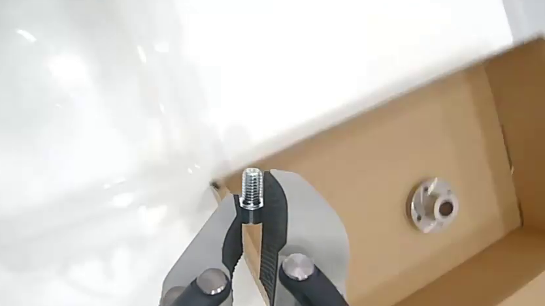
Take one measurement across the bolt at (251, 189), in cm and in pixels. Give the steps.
Real size ≈ 1.6 cm
Edge pixels: (251, 168), (251, 209)
Size in the image = 209 - 168 = 41 px
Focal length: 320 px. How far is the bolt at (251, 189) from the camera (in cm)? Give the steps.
Distance from the camera = focal length * real size / size in the image = 320 * 1.6 / 41 = 12.5 cm
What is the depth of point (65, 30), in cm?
23.3
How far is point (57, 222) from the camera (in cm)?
24.6
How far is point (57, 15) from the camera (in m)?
0.230
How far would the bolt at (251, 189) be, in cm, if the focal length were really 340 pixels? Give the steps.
Distance from the camera = focal length * real size / size in the image = 340 * 1.6 / 41 = 13.3 cm
